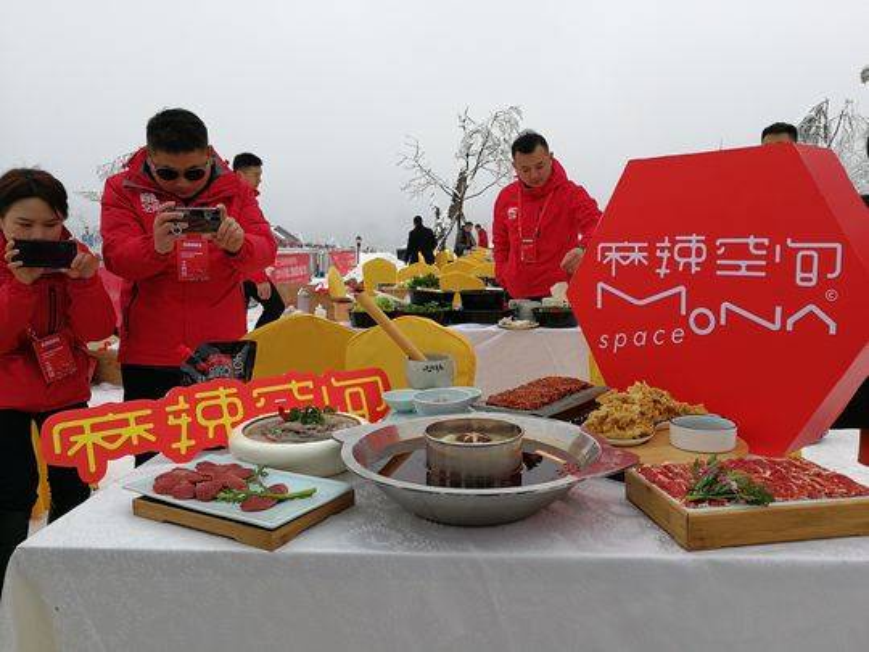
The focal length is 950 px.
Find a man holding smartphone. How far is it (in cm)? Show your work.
Position in the image: (177, 256)
Edges: (139, 459), (187, 111)
Size in the image = √((187 - 139)² + (459 - 111)²) = 351 px
Physical size ≈ 98.0 cm
Depth = focal length · physical size / size in the image = 950 · 98.0 / 351 = 265.2 cm
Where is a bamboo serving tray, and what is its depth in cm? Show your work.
Position in the image: (237, 527)
Edges: (134, 512), (351, 506)
Size in the image = √((351 - 134)² + (512 - 506)²) = 217 px
Physical size ≈ 31.9 cm
Depth = focal length · physical size / size in the image = 950 · 31.9 / 217 = 139.7 cm
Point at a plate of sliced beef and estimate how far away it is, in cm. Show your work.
Position in the image: (238, 490)
Edges: (124, 485), (350, 490)
Size in the image = √((350 - 124)² + (490 - 485)²) = 226 px
Physical size ≈ 34.9 cm
Depth = focal length · physical size / size in the image = 950 · 34.9 / 226 = 146.7 cm
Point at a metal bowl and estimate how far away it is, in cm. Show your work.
Position in the image: (480, 498)
Edges: (345, 462), (631, 466)
Size in the image = √((631 - 345)² + (466 - 462)²) = 286 px
Physical size ≈ 42.7 cm
Depth = focal length · physical size / size in the image = 950 · 42.7 / 286 = 141.8 cm
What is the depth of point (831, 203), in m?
1.695
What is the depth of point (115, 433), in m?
1.750
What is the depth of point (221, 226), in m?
2.428
